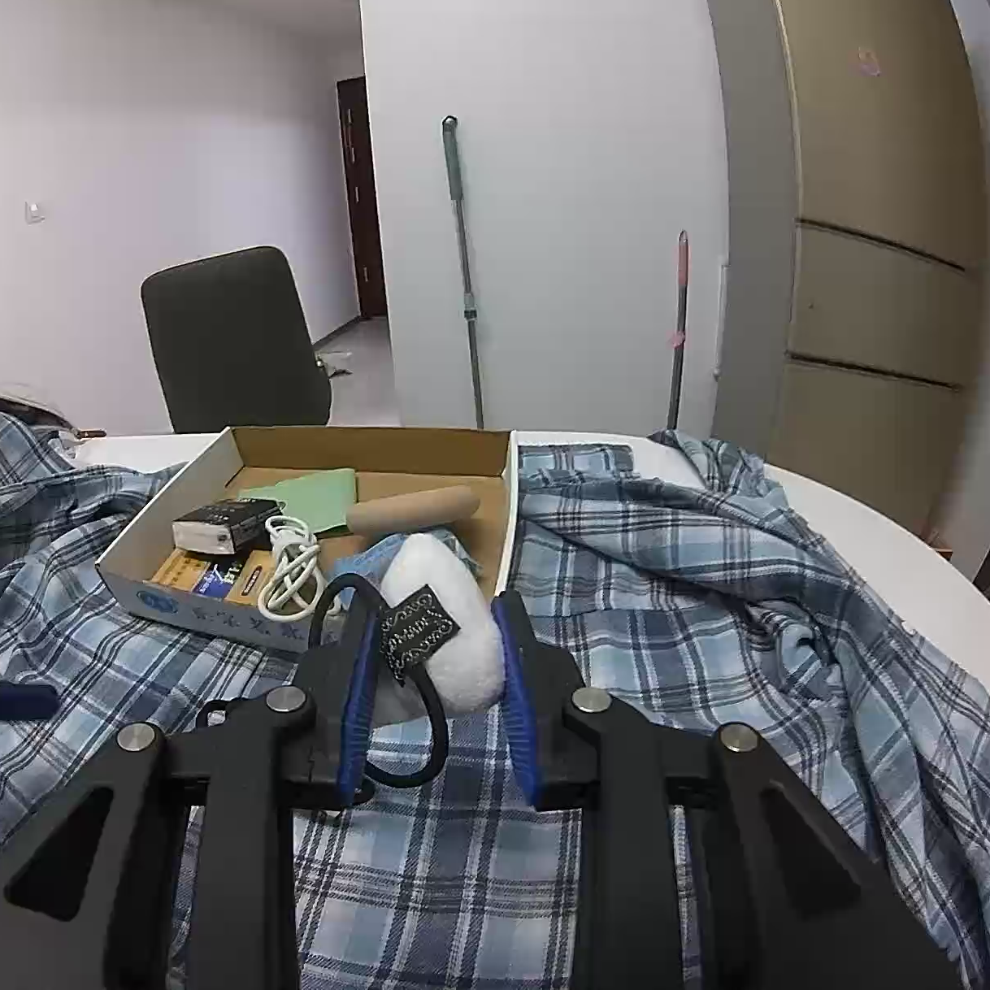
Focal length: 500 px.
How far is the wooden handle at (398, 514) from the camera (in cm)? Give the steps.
Real size ≈ 7.9 cm
Opposite edges: (347, 525), (478, 499)
Size in pixels = √((478 − 347)² + (525 − 499)²) = 134 px
Distance = focal length × real size / size in pixels = 500 × 7.9 / 134 = 29.5 cm
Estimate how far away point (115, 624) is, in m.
0.27
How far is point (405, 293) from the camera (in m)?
1.36
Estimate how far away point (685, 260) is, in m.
0.84
